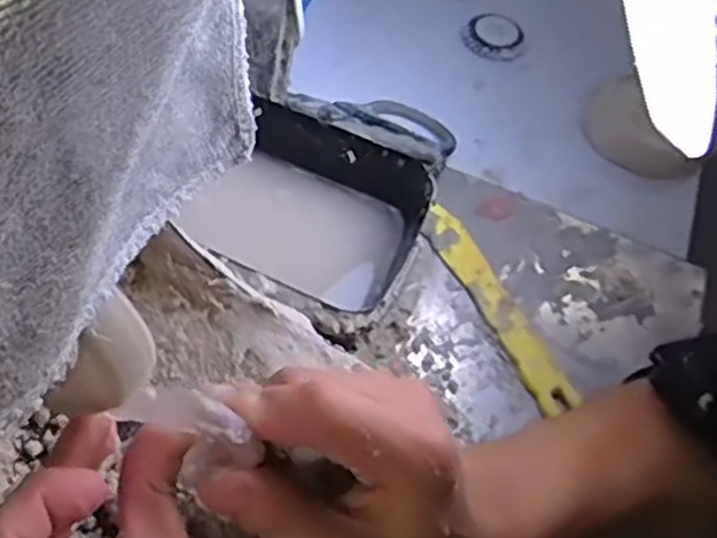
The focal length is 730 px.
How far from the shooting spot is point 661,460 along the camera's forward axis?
357 mm

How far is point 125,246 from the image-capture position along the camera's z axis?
183 mm

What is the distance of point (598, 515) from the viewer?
340 mm

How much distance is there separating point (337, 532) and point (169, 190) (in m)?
0.12

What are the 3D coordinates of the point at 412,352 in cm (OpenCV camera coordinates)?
(2.9, 4.8, 45.0)

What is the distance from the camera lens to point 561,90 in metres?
0.63

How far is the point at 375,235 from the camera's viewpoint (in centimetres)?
47.9

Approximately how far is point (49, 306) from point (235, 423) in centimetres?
9.1

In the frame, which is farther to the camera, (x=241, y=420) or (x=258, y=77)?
(x=258, y=77)

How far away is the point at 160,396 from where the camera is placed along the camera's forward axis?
0.22 m

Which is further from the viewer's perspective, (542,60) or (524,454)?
(542,60)

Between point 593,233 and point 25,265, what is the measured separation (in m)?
0.45

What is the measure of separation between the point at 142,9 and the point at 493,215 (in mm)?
418

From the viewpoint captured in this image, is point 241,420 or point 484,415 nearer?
point 241,420

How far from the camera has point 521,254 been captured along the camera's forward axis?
50.9 cm

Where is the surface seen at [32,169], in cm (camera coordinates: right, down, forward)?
(-5.7, -1.7, 11.9)

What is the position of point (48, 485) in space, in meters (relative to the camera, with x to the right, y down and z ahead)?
(-0.086, 0.061, 0.196)

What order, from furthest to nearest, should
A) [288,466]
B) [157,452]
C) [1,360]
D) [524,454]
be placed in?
[524,454]
[288,466]
[157,452]
[1,360]

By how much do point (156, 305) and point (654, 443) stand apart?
227 millimetres

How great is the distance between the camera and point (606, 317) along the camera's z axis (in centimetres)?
49.2

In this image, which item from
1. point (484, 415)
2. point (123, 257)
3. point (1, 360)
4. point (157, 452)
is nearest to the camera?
point (1, 360)

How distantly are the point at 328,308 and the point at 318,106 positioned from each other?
0.721 ft

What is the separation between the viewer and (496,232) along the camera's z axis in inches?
20.51
